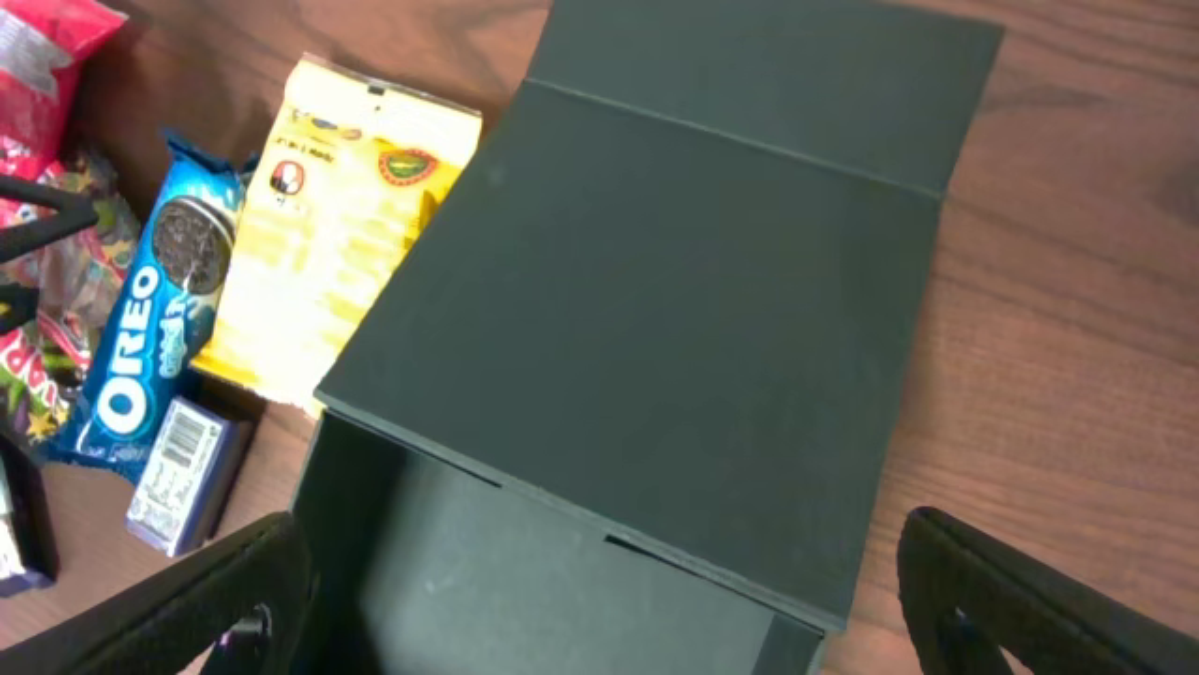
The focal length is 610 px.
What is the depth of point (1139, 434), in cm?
24.1
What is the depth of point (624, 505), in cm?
20.1
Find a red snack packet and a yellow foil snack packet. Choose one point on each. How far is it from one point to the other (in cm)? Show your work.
Red snack packet: pixel (40, 62), depth: about 32.9 cm
Yellow foil snack packet: pixel (368, 150), depth: about 29.0 cm
Gap across the image: about 20.2 cm
Depth gap = 32.9 - 29.0 = 3.9 cm
Distance = sqrt(gap across the image^2 + depth gap^2) = sqrt(20.2^2 + 3.9^2) = 20.6 cm
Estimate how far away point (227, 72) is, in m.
0.341
